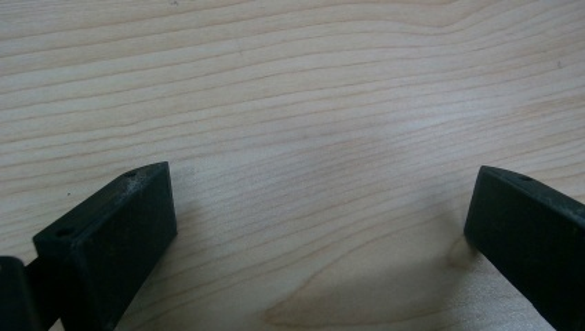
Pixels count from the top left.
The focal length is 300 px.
Measure pixel (291,233) to pixel (415,225), straight line. (in centimetres) 4.0
Guess how far pixel (415,225) is from the lens. (in centimetres) 9.7
How far is pixel (77,33) away from pixel (480,59) in centimetres? 17.7
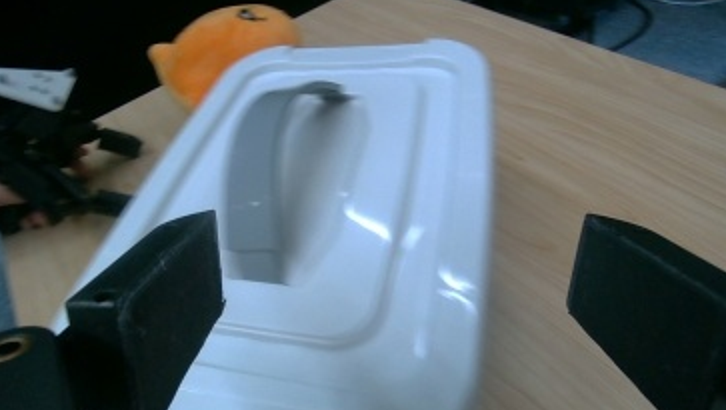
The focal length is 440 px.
Measure pixel (687,73) to pixel (471,217), straight line. (in centimetres) 158.8
Guess how far pixel (337,279) is from the lens. (in centimetres) 17.3
How far is pixel (337,279) away from pixel (295,381) in centimetres? 4.2
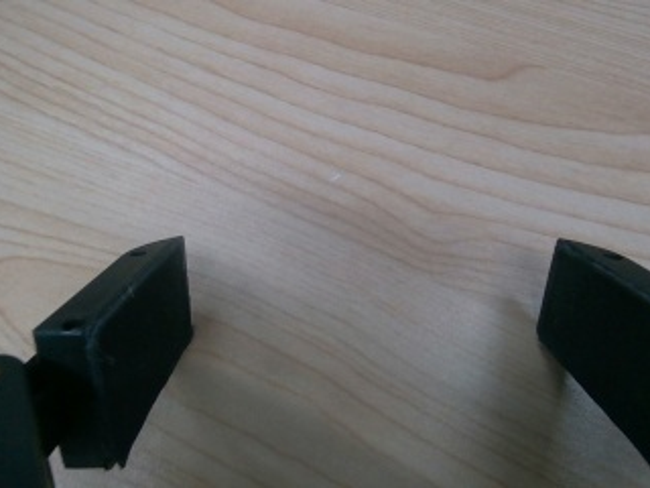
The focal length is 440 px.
Measure pixel (569,399) to pixel (508,324), straight line. (in centimetres) 1.9
Guess how far pixel (516,151) is from the lens. (in centimetres) 12.5
How far is pixel (630,169) away from pixel (104,458) in centimetres? 14.0
